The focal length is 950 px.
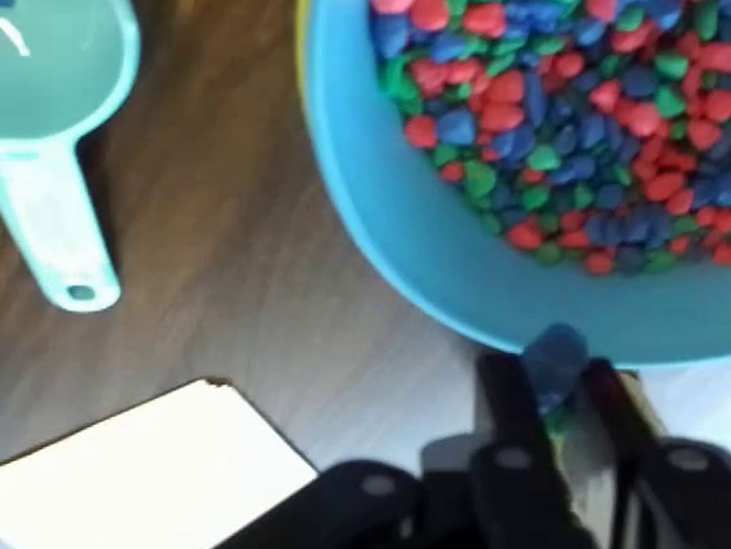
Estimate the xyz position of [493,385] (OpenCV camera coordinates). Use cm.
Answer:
(2.1, 1.8, 15.5)

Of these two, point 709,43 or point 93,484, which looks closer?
point 709,43

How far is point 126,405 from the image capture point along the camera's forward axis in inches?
13.32

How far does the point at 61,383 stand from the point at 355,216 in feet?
0.58

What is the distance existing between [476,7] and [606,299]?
86 mm

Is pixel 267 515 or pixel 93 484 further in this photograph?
pixel 93 484

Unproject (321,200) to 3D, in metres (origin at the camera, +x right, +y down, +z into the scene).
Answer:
(-0.013, -0.022, 0.281)

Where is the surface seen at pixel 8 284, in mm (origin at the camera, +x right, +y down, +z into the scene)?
(-109, 3, 290)

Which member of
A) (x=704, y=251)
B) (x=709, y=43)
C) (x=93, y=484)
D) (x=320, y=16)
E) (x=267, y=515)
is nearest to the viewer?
(x=267, y=515)

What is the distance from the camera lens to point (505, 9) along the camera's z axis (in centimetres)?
19.5

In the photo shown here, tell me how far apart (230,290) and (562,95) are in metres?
0.13

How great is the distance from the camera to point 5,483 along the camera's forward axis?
36.0cm

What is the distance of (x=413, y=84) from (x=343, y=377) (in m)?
0.16

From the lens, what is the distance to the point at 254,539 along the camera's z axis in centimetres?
10.7

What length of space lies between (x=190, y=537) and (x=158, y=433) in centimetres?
7.6

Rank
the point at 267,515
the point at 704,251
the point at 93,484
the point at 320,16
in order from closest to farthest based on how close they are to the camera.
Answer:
the point at 267,515
the point at 320,16
the point at 704,251
the point at 93,484

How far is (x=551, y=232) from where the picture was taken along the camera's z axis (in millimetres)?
234

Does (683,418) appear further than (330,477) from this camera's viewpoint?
Yes

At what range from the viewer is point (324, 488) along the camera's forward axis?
11.8 cm

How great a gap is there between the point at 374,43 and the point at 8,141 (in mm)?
88

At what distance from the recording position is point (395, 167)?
0.21 meters

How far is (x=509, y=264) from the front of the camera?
232mm

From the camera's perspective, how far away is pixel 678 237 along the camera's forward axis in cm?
23.4
